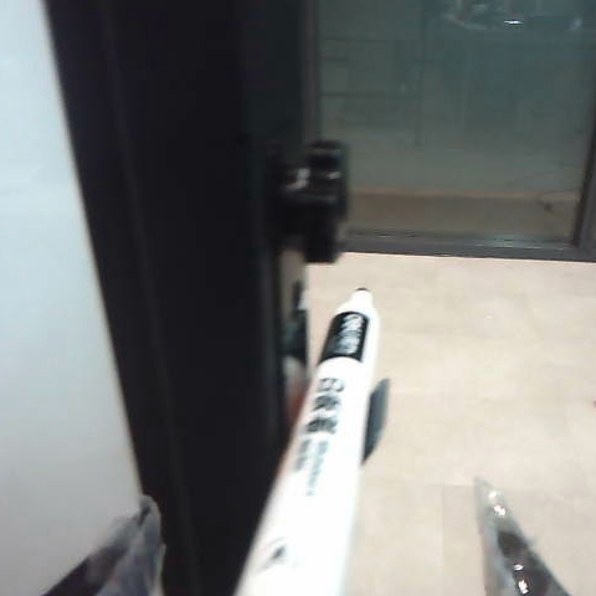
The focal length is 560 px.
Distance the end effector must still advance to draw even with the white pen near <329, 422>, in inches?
around 1.0 inches
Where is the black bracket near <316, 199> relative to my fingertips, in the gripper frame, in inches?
left by 0.1 inches / up by 1.7 inches / forward by 1.3 inches
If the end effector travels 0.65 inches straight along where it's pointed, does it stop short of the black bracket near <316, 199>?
yes
